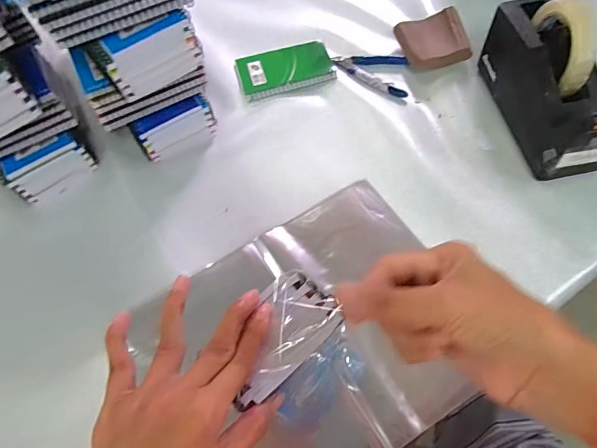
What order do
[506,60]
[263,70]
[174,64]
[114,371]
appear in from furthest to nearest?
[263,70] → [506,60] → [174,64] → [114,371]

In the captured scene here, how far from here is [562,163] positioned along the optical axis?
0.433m

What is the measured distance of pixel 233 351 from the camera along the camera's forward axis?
0.854ft

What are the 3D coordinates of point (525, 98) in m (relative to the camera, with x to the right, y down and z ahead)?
(0.262, -0.144, 0.466)

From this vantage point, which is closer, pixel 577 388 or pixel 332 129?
pixel 577 388

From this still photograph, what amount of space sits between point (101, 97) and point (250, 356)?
0.349 metres

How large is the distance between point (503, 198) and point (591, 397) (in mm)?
307

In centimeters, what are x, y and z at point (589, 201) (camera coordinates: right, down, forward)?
(32.7, -2.5, 44.6)

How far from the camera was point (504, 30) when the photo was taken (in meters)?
0.486

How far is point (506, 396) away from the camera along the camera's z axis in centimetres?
20.1

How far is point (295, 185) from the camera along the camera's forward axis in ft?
1.670

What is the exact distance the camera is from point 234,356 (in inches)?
10.17

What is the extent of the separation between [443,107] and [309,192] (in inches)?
8.35

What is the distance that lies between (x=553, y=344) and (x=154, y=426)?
0.202 meters

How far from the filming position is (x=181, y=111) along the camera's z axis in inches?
20.01

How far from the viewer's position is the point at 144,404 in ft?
0.732

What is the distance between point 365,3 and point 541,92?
12.72 inches

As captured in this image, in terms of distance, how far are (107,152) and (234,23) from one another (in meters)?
0.277

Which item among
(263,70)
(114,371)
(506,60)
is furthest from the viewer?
(263,70)

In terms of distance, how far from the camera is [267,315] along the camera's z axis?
0.280 metres

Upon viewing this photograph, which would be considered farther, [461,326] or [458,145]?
[458,145]

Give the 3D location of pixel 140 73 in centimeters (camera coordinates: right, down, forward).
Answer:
(-15.7, -14.9, 41.9)
